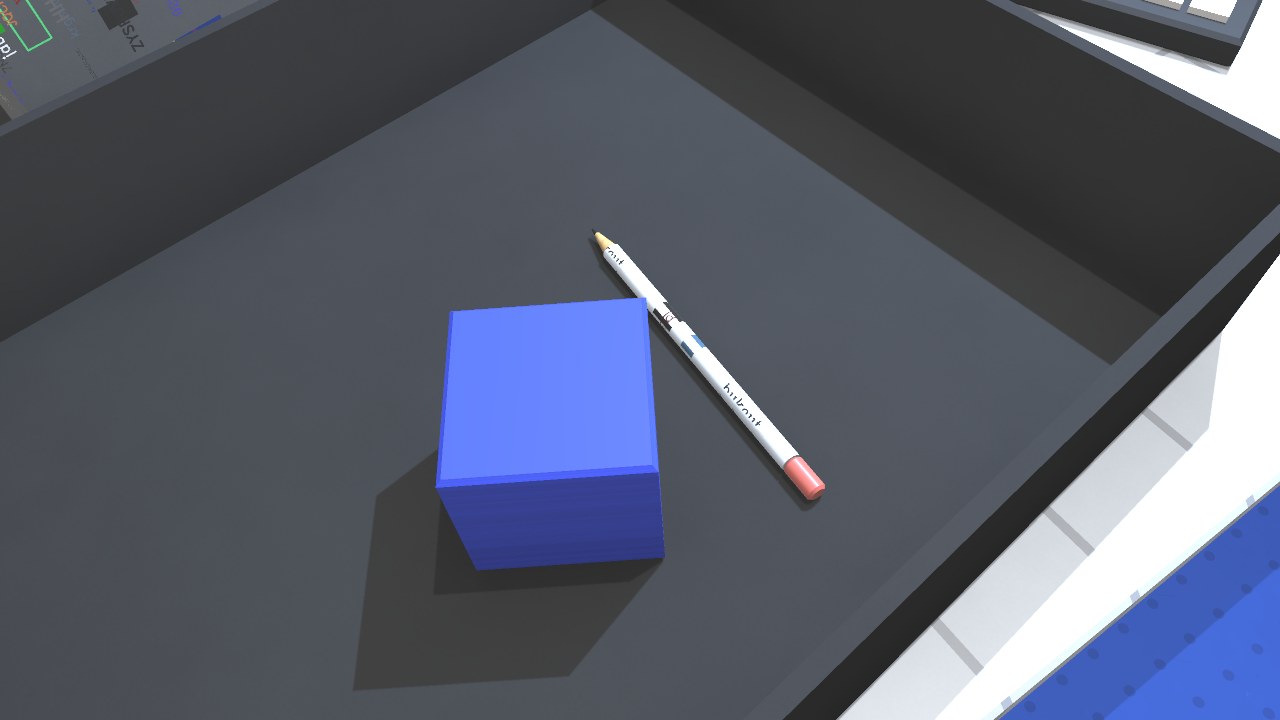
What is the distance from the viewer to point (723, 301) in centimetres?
34.6

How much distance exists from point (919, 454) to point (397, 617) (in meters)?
0.170

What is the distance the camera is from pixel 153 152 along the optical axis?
34.7 centimetres

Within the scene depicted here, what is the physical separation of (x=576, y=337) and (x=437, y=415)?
0.080 m

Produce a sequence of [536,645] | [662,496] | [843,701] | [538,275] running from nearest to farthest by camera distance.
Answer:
[843,701] < [536,645] < [662,496] < [538,275]

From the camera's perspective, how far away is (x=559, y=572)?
290 millimetres

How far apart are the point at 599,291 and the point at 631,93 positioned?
4.34 inches

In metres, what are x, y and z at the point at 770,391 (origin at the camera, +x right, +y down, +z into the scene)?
(0.044, 0.011, 0.323)

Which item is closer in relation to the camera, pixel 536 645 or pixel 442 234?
pixel 536 645

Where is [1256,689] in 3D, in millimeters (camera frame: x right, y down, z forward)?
(704, 376, 1090)

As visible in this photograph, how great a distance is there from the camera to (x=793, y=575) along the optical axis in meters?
0.285

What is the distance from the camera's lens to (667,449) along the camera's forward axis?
1.023 ft

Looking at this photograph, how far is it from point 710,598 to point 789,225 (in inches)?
5.97

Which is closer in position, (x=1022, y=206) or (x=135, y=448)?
(x=135, y=448)

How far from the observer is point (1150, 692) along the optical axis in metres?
1.094

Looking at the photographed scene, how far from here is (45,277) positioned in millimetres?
349

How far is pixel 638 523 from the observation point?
0.269 m
